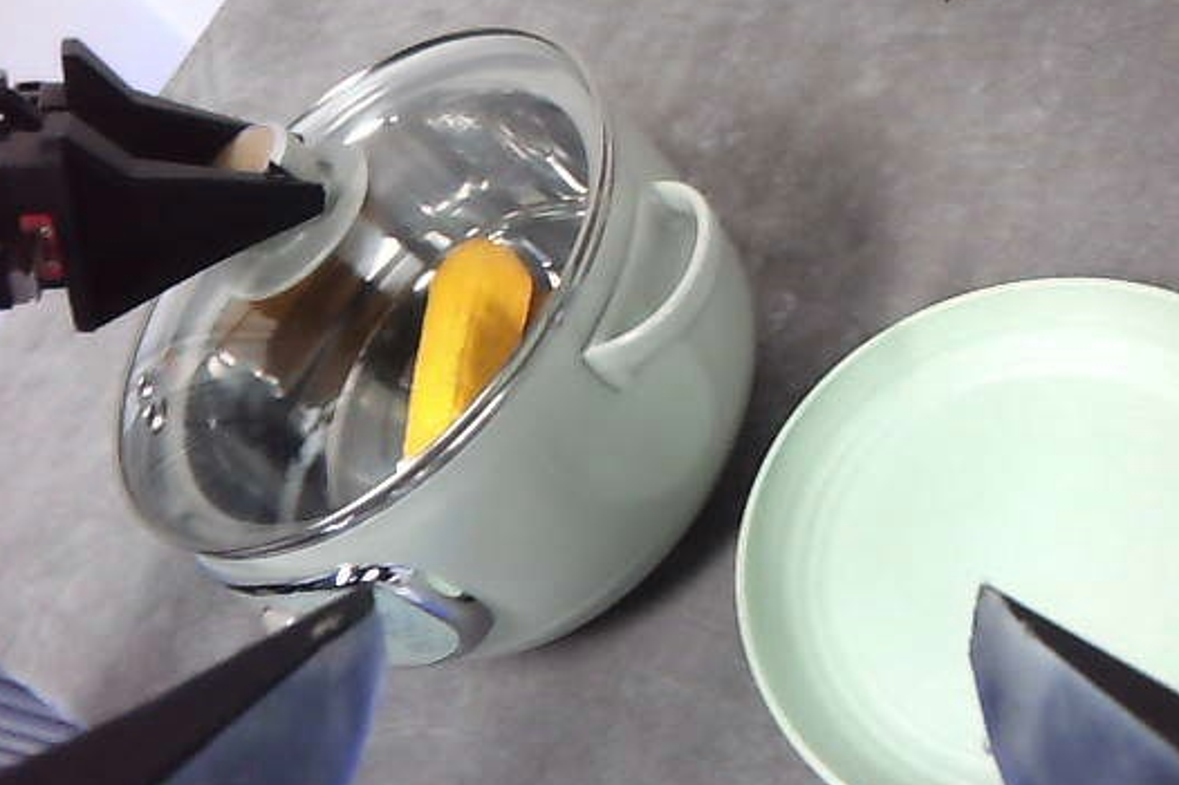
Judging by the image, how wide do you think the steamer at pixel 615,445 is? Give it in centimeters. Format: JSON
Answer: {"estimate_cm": 18.3}
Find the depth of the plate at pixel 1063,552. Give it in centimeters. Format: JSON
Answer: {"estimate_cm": 34.3}
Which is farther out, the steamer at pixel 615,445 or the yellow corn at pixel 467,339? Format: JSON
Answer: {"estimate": "yellow corn"}
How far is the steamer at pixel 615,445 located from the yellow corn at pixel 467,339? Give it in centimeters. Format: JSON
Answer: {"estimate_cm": 10.9}
